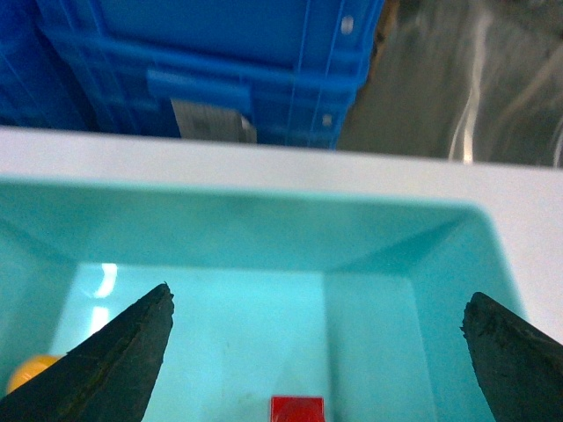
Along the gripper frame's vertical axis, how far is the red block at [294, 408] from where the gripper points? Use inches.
6 inches down
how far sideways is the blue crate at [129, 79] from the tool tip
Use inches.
7 inches left
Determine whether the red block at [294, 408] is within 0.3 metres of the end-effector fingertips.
yep
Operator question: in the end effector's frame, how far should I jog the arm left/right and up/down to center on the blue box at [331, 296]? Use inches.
1 inch right and 5 inches down
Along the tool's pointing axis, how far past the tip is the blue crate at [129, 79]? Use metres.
about 0.30 metres
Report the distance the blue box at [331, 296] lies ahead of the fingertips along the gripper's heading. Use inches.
about 5 inches
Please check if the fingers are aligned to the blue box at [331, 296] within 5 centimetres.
nope
